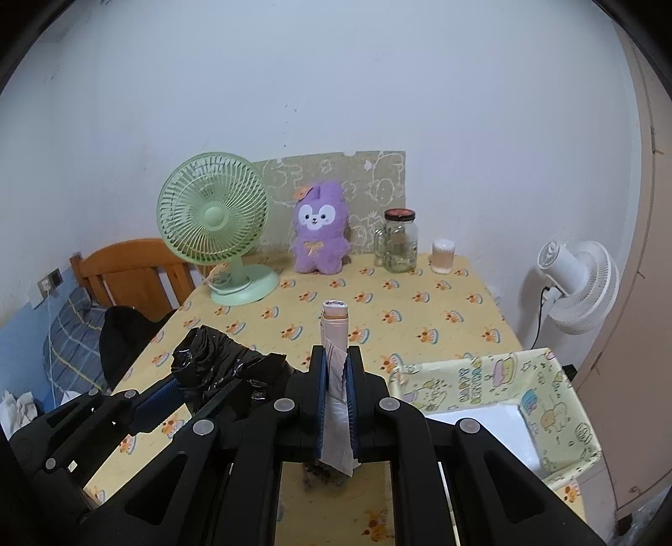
Tell me the distance from the viewpoint to the yellow cartoon-print fabric box located at (495, 387).
24 centimetres

Tell me the distance from the viewpoint to the cotton swab tub located at (443, 256).
57 centimetres

Tell me the distance from the viewpoint to the wooden chair located at (130, 269).
78 centimetres

Tell me the distance from the viewpoint to the spot at (240, 116).
54 centimetres

Tell me the distance from the viewpoint to the spot at (451, 179).
59 centimetres

Tell me the distance from the viewpoint to the spot at (241, 246).
48 centimetres

distance camera the purple plush toy located at (321, 227)
59 centimetres

What's the depth of the spot at (388, 181) in this frame?
61 centimetres

